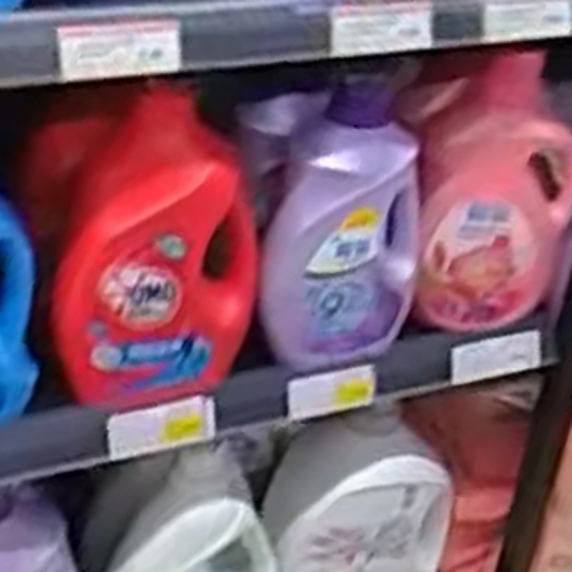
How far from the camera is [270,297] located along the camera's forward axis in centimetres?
125.9

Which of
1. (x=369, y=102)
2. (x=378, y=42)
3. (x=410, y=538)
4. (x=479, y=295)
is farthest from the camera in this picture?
(x=410, y=538)

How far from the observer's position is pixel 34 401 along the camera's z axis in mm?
1194

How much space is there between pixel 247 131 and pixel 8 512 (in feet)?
1.410

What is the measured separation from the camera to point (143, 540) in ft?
4.316

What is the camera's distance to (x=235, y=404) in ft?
4.048

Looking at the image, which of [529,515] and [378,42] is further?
[529,515]

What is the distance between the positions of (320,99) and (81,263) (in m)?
0.271

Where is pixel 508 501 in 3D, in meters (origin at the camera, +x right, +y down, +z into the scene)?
(0.262, 0.254, 1.585)

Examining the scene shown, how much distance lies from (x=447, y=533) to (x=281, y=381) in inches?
17.72

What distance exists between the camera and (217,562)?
1.424 m

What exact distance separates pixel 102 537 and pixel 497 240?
0.493m

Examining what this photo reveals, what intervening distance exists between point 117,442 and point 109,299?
0.421 feet

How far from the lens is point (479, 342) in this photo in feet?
4.531

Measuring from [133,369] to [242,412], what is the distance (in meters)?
0.114

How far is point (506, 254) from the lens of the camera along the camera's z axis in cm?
134.5

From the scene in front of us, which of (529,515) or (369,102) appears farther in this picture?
(529,515)

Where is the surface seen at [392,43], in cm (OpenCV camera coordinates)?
(8.9, -20.3, 111.7)

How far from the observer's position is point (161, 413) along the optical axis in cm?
120.9

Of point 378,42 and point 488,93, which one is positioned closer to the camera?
point 378,42

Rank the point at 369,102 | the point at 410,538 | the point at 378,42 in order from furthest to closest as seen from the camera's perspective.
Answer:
the point at 410,538 → the point at 369,102 → the point at 378,42

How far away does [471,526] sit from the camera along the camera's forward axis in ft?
5.270

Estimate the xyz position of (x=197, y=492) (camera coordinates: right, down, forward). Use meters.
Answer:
(-0.087, 0.203, 1.318)
